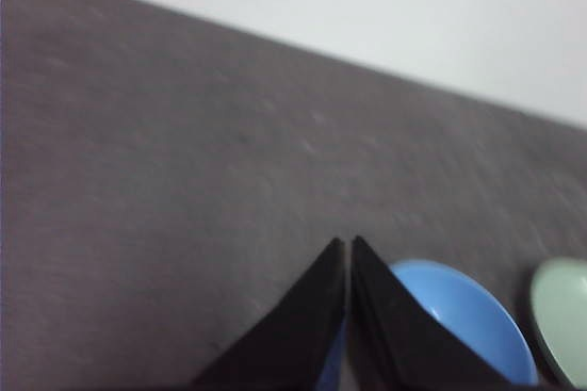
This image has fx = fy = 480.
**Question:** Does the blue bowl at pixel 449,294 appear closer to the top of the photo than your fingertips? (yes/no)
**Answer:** No.

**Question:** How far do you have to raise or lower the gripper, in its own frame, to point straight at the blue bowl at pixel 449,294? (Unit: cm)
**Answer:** 20.0 cm down.

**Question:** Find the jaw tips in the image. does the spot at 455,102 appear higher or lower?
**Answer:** Higher.

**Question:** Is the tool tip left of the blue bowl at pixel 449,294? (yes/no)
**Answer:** Yes.

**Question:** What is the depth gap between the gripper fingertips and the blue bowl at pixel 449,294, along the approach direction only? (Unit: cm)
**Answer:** 23.4 cm.

